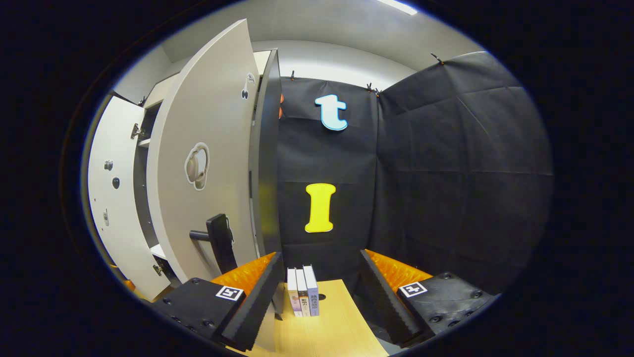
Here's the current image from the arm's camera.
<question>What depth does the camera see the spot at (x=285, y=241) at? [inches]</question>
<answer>31.1</answer>
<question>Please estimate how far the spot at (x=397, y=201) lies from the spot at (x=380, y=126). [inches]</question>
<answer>21.6</answer>
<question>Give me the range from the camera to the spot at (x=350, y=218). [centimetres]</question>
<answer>88.2</answer>
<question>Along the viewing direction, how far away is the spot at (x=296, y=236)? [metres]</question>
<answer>0.804</answer>
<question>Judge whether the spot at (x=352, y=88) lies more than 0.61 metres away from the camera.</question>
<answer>yes</answer>
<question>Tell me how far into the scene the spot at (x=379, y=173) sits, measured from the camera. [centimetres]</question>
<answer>88.6</answer>
